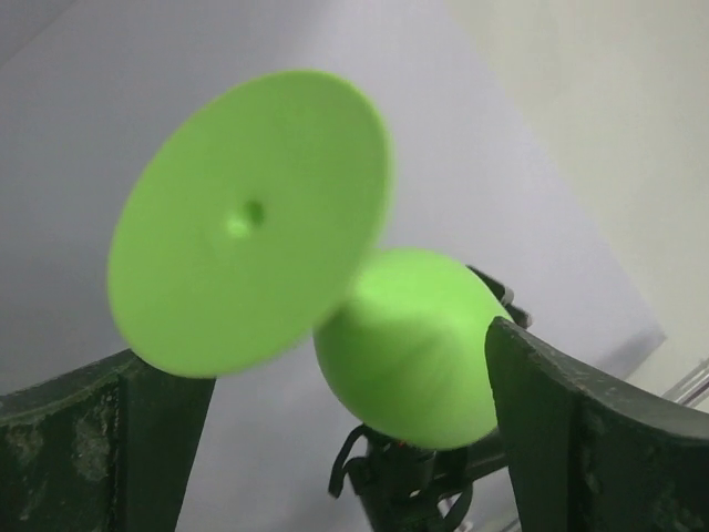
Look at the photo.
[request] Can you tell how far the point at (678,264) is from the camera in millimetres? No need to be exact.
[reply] 820
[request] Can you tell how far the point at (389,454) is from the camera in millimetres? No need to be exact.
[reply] 346
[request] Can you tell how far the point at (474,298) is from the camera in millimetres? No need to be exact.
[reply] 192
